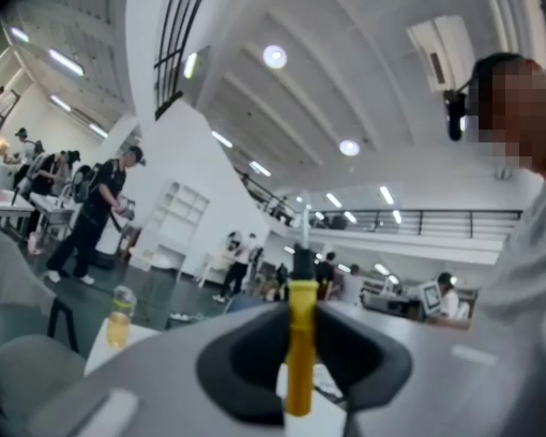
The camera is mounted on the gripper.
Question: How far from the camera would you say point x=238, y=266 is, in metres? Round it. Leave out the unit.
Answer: 3.79

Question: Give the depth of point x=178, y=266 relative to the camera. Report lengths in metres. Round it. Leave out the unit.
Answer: 3.41

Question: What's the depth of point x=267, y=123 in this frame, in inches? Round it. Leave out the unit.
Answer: 246

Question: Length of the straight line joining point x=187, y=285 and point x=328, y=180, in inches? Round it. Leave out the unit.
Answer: 242

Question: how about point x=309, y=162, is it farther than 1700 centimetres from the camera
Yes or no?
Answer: No.

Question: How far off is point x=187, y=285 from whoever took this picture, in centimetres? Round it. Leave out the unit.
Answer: 304

